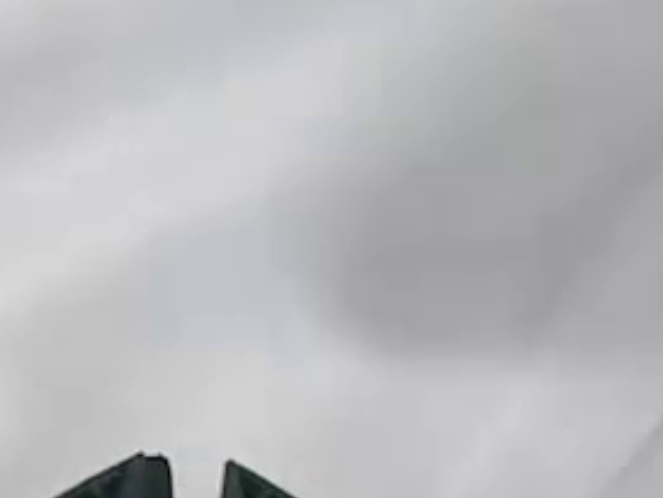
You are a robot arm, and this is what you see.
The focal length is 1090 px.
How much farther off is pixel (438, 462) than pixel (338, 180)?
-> 0.8 inches
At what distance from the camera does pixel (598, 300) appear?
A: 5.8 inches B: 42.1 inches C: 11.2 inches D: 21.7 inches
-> A
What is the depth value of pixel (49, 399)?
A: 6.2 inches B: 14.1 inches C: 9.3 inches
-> A
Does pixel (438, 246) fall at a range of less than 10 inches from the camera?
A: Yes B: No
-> A
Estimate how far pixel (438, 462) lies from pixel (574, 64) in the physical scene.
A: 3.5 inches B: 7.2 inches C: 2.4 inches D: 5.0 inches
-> C
